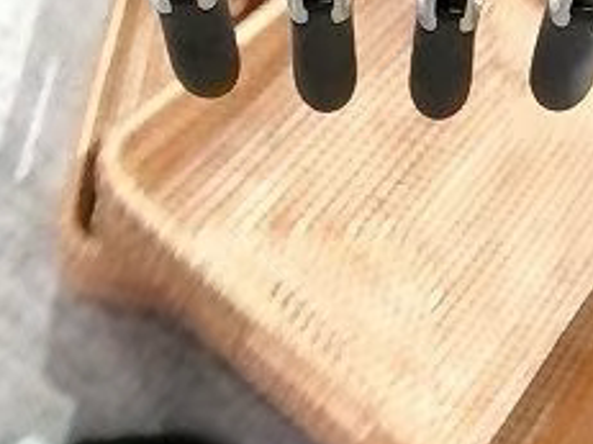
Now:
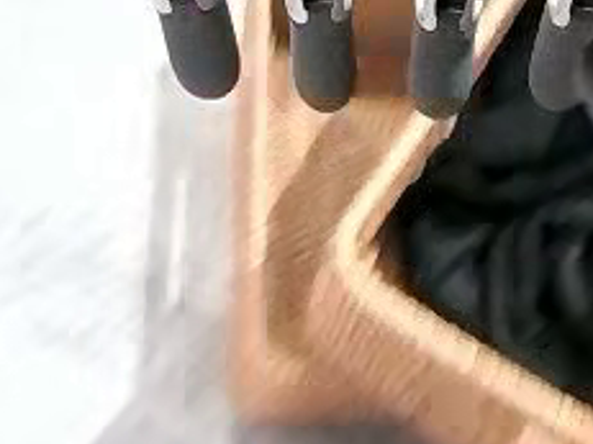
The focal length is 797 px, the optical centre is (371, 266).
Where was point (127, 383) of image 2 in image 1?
out of view
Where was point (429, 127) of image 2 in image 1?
hidden
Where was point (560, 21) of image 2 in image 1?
on the gripper
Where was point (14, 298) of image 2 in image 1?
out of view
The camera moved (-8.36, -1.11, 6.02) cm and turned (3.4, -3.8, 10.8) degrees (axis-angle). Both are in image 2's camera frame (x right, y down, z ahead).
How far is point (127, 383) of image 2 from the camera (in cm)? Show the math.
In image 1: out of view, so can't triangulate
Depth ≈ 49.6 cm
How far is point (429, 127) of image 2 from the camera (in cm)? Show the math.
In image 1: hidden, so can't triangulate
Depth ≈ 32.0 cm
